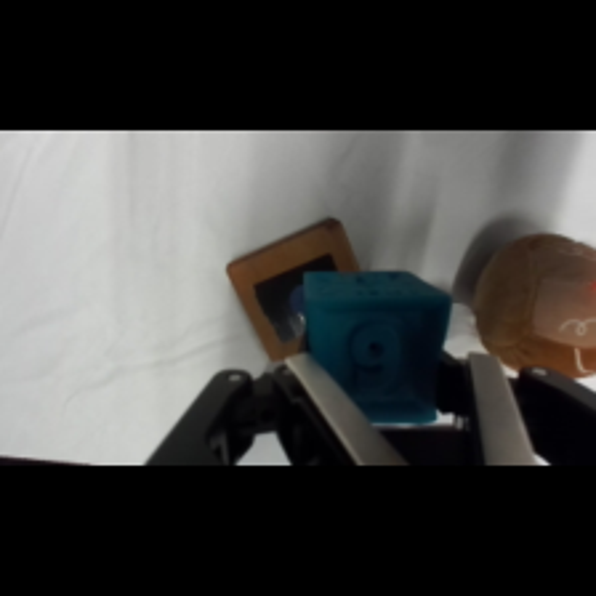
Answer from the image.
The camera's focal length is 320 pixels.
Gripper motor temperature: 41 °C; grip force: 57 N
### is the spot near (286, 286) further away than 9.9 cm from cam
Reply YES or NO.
YES

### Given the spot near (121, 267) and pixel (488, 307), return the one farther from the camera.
the spot near (121, 267)

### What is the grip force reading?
57 N

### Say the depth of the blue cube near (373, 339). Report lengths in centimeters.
12.4 cm

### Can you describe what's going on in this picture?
A black gripper with pale finger pads is holding a blue-green block above a wrinkled white cloth. A brown square item with a dark centre lies on the cloth, and a rounded, shiny amber-brown object sits off to the right.

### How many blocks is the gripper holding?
Just one

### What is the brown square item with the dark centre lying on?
It is lying on a white cloth.

